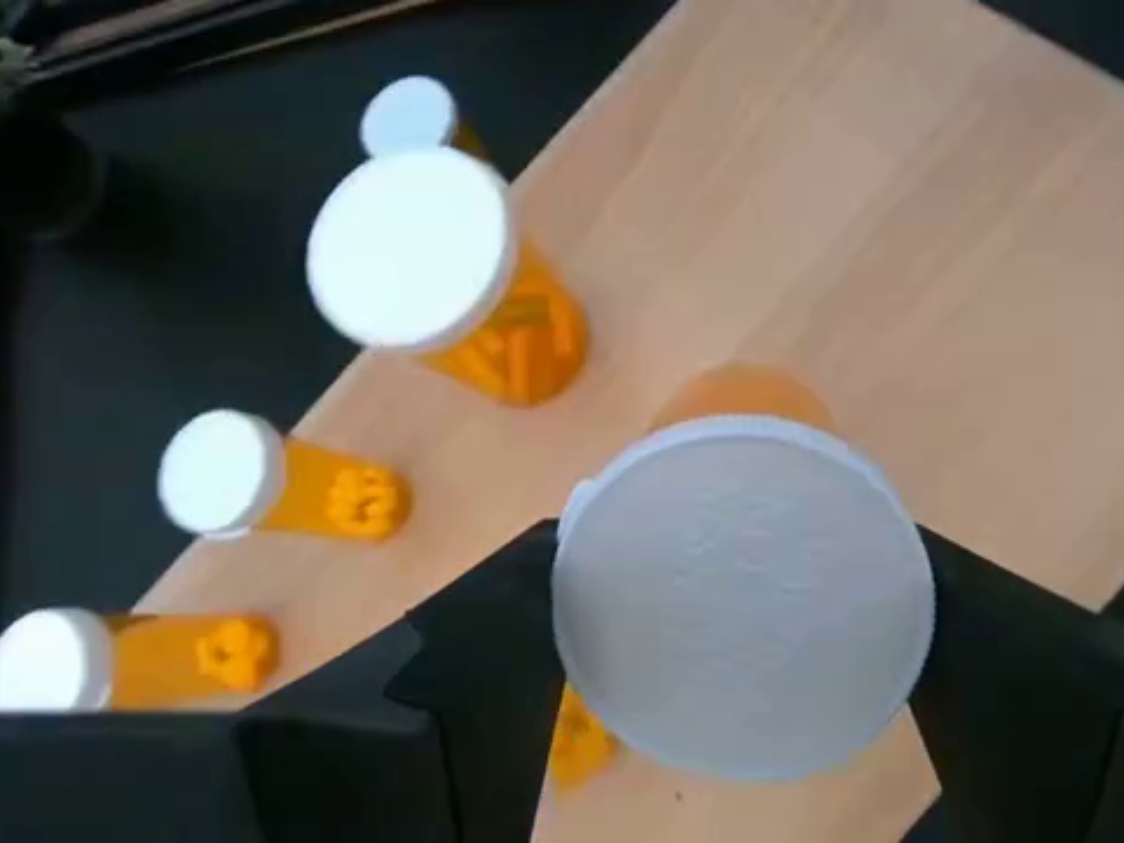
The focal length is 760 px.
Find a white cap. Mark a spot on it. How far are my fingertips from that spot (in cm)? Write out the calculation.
Where the fingertips would meet: pixel (736, 561), depth ≈ 11.0 cm
White cap: pixel (745, 593), depth ≈ 8.6 cm
Ahead = object depth - fingertip depth = 8.6 - 11.0 = -2.4 cm
Right of the fingertips ≈ -0.1 cm
Down from the fingertips ≈ 0.0 cm
Straight-line distance = √(ahead² + right² + down²) = √((-2.4)² + (-0.1)² + 0.0²) = 2.4 cm
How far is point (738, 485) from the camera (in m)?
0.085
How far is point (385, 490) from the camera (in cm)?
20.7
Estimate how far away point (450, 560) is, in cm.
20.9
